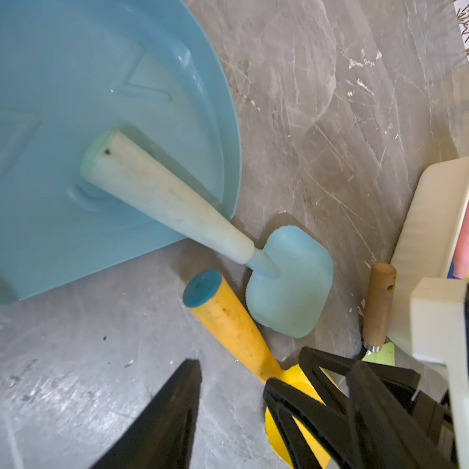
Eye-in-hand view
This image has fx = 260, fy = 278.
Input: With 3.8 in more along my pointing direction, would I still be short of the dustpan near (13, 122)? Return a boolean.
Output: false
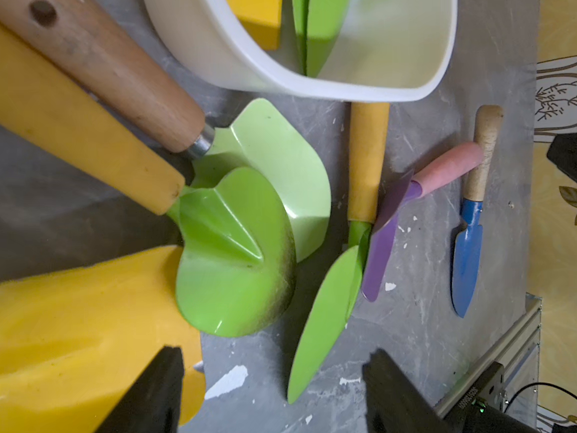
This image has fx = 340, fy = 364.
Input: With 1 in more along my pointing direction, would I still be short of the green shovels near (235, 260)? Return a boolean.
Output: true
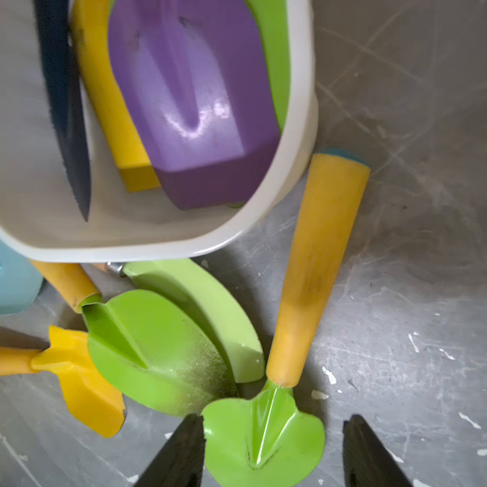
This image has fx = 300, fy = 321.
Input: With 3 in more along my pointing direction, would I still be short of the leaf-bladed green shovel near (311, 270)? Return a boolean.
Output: false
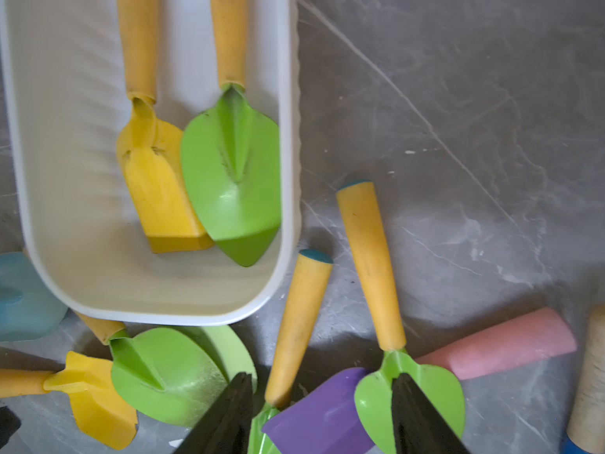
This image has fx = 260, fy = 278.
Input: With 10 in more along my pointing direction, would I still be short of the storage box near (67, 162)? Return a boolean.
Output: false
